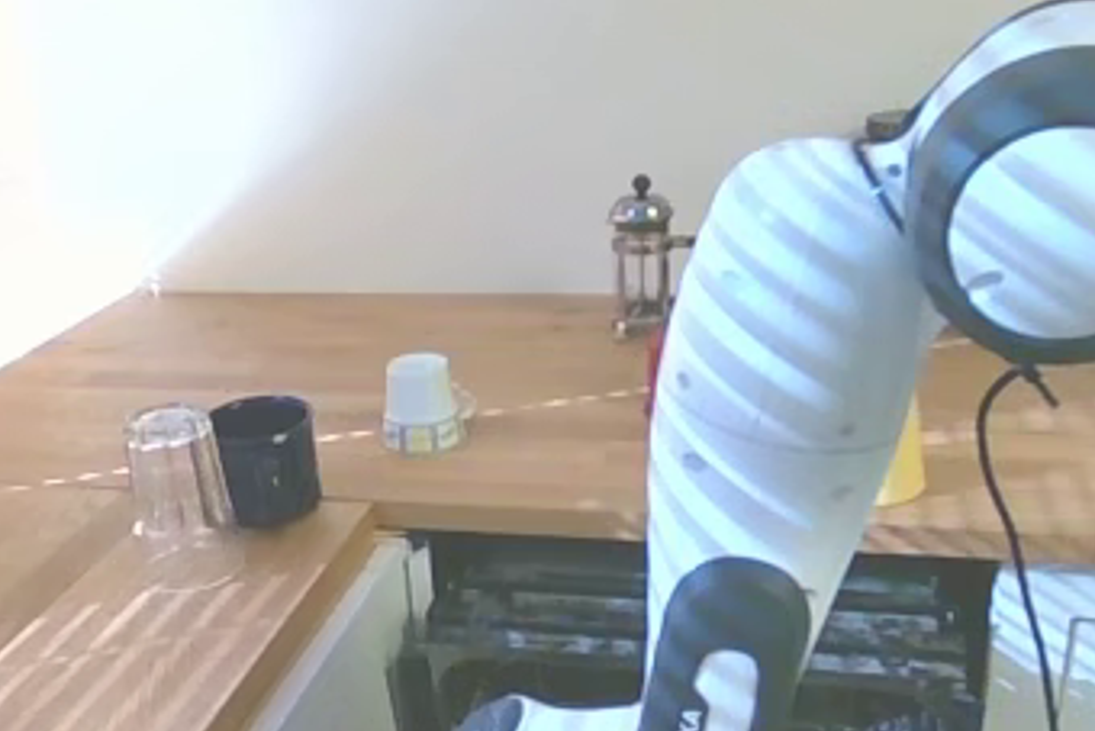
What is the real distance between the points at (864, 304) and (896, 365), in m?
0.037
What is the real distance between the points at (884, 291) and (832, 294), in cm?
2.2
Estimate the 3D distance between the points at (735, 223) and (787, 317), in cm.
5.1
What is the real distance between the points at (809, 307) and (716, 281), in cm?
4.9
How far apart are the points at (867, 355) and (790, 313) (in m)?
0.039
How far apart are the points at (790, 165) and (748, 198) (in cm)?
2.3
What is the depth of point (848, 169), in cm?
54.1
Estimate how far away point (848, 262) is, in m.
0.539
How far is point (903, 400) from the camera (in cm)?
58.0
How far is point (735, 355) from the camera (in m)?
0.570
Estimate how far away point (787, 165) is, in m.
0.552
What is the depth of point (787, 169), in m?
0.551
